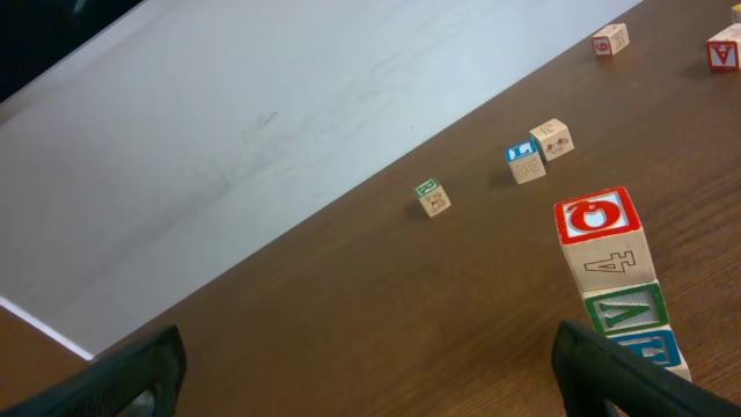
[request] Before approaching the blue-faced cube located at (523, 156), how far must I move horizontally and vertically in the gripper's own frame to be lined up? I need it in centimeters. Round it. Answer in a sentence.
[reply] To line the gripper up with the blue-faced cube located at (523, 156) in its own frame, it should move 16 cm to the right and 5 cm down.
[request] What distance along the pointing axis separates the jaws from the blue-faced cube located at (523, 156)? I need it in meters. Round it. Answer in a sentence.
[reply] To be level with the blue-faced cube located at (523, 156), the gripper must still advance 0.30 m.
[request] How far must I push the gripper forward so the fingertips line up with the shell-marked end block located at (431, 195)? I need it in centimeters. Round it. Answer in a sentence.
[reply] The along-axis distance from the fingertips to the shell-marked end block located at (431, 195) works out to 33 cm.
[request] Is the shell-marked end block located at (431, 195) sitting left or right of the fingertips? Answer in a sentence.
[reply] The shell-marked end block located at (431, 195) lies to the gripper's right.
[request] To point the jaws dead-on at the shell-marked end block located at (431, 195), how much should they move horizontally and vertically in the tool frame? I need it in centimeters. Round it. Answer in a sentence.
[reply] To line the gripper up with the shell-marked end block located at (431, 195) in its own frame, it should move 7 cm to the right and 11 cm down.
